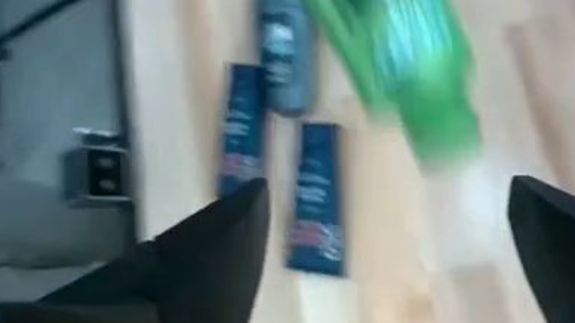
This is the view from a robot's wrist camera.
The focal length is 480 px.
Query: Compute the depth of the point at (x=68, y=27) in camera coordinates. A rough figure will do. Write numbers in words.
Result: one hundred ninety-six centimetres
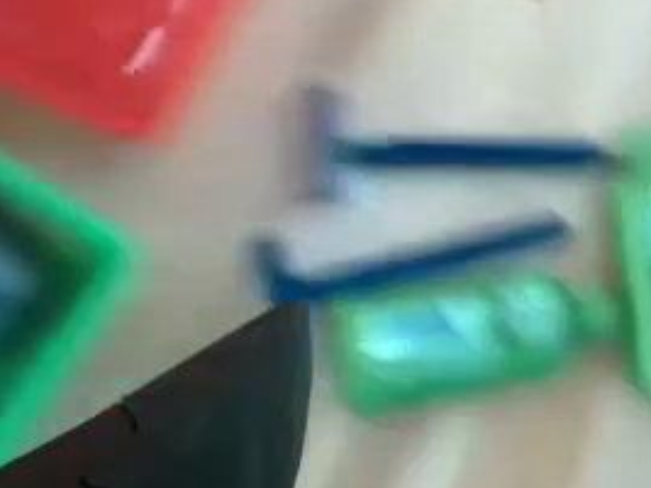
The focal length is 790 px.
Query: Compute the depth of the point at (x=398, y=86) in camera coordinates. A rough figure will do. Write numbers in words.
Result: twenty-eight centimetres
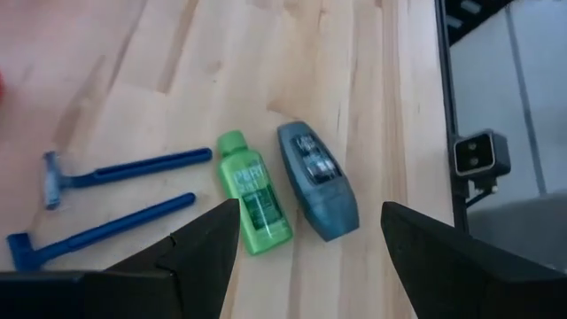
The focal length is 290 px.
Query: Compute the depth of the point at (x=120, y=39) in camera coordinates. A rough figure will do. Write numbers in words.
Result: twenty-five centimetres
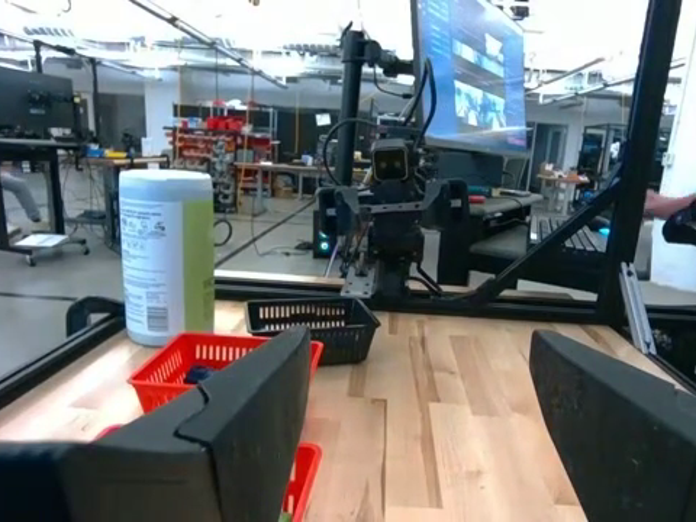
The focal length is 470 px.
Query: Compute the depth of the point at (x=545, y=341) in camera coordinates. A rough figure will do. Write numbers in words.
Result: ten centimetres
